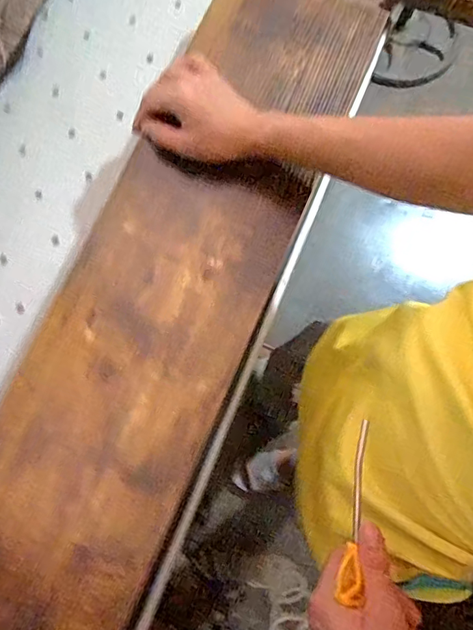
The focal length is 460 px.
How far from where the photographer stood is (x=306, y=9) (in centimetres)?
61.4

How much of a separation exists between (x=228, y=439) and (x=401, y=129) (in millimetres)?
1084

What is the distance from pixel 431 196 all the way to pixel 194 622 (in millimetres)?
1222

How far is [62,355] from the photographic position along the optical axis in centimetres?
48.1

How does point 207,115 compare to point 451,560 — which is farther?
point 207,115

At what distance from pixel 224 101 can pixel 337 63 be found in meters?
0.177

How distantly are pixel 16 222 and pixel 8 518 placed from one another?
1.221ft

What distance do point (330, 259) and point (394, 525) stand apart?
117.1 centimetres

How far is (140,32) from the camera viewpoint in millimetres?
692

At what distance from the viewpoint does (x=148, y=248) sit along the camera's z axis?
1.719 feet

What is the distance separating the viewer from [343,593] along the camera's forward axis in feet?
1.134

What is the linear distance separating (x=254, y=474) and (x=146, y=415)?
0.991 metres

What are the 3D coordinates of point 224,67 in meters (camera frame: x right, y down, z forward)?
(-0.017, -0.288, 0.574)

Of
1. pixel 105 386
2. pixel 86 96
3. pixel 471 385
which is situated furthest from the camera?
pixel 86 96

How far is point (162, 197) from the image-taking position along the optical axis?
1.783ft

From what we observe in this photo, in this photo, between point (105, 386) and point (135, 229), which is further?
point (135, 229)

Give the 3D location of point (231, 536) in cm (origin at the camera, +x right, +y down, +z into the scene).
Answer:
(-1.9, 66.1, 130.9)

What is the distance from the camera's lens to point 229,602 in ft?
4.014

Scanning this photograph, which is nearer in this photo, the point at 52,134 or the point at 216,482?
the point at 52,134

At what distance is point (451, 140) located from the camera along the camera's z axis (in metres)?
0.429

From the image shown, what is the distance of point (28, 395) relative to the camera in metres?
0.465

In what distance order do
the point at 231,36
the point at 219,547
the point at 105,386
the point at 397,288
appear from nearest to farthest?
the point at 105,386 < the point at 231,36 < the point at 219,547 < the point at 397,288

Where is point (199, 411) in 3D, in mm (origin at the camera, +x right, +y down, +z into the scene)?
(-41, 104, 476)
